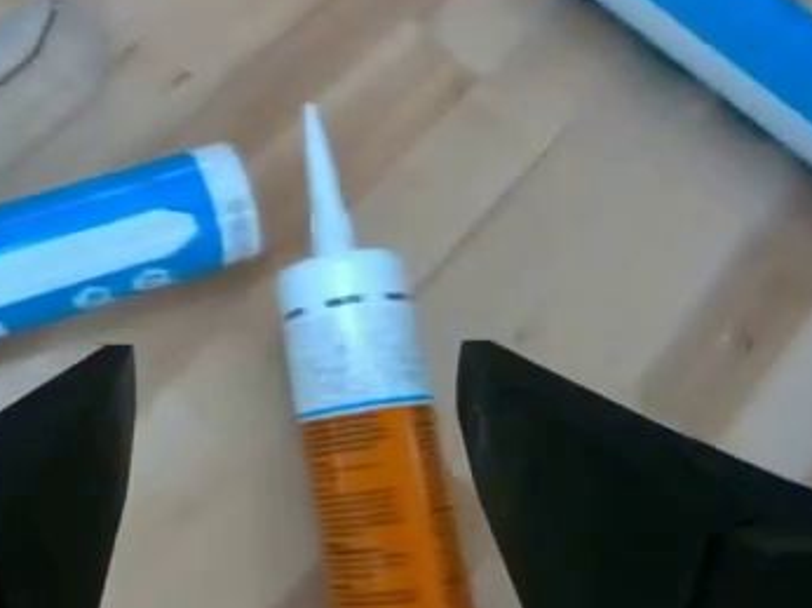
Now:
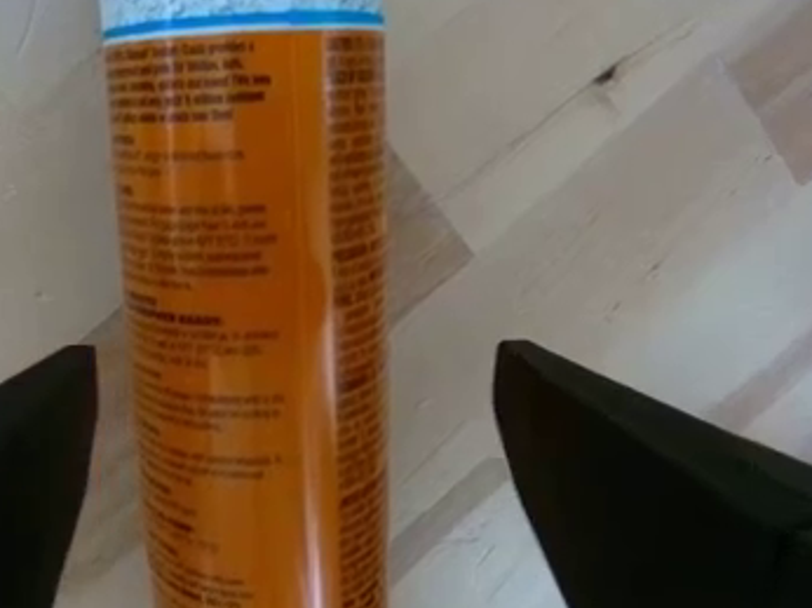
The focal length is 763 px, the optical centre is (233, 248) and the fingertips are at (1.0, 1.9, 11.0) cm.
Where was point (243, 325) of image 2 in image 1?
[391, 550]
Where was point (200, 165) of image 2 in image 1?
[360, 471]
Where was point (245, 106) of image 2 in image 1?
[377, 442]
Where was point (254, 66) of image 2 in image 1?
[378, 424]
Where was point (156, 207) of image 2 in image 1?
[339, 495]
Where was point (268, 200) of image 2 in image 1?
[397, 484]
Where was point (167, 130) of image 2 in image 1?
[340, 457]
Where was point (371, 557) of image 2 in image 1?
out of view
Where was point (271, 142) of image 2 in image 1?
[393, 457]
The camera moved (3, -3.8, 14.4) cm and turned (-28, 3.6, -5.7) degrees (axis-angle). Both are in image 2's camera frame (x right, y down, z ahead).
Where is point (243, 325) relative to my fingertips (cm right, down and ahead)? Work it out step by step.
Same point in image 1: (391, 550)
Lens distortion: small
Without the rotation = (391, 550) rotated by (28, -3.6, 5.7) degrees = (321, 172)
Disparity in y = 172 - 325 = -153 px
Pixels from centre = 172 - 248 = -76 px
Depth = (focal length · move down - pixels from centre · move ahead) / disparity = (763 · (-3.8) - (-76) · 14.4) / (-153) = (-2899.4 - (-1094.4)) / (-153) = -1805 / (-153) = 11.8 cm
Right of the camera = (x - centre x) · depth / focal length = (243 - 233) · 11.8 / 763 = 0.2 cm
Down from the camera = (y - centre y) · depth / focal length = (325 - 248) · 11.8 / 763 = 1.2 cm
From the fingertips = (right, down, depth) - fingertips = (0.2, 1.2, 11.8) - (1.0, 1.9, 11.0) = (-0.8, -0.7, 0.8) cm
Between the fingers? maybe
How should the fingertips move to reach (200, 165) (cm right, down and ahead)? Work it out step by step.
Same point in image 1: (360, 471)
Lens distortion: small
Without the rotation = (360, 471) rotated by (28, -3.6, 5.7) degrees = (305, 99)
Disparity in x = 305 - 200 = 105 px
Pixels from centre = 305 - 233 = 72 px
Depth = (focal length · move right - pixels from centre · move ahead) / disparity = (763 · 3 - 72 · 14.4) / 105 = (2289 - 1036.8) / 105 = 1252.2 / 105 = 11.9 cm
Right of the camera = (x - centre x) · depth / focal length = (200 - 233) · 11.9 / 763 = -0.5 cm
Down from the camera = (y - centre y) · depth / focal length = (165 - 248) · 11.9 / 763 = -1.3 cm
From the fingertips = (right, down, depth) - fingertips = (-0.5, -1.3, 11.9) - (1.0, 1.9, 11.0) = (-1.5, -3.2, 0.9) cm
Between the fingers? no
